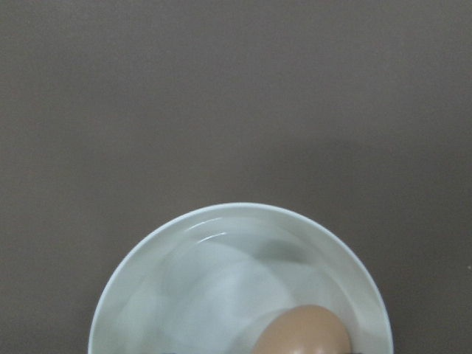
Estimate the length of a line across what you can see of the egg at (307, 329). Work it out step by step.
Physical size ≈ 3.4 cm
Endpoints: (265, 329), (346, 329)
Size in pixels = 346 - 265 = 81 px
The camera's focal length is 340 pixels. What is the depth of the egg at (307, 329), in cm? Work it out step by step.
Distance = focal length * physical size / size in pixels = 340 * 3.4 / 81 = 14.3 cm
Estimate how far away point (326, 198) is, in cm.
17.7
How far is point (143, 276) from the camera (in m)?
0.152
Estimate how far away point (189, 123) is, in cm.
17.7
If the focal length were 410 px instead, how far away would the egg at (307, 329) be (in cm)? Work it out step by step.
Distance = focal length * physical size / size in pixels = 410 * 3.4 / 81 = 17.2 cm
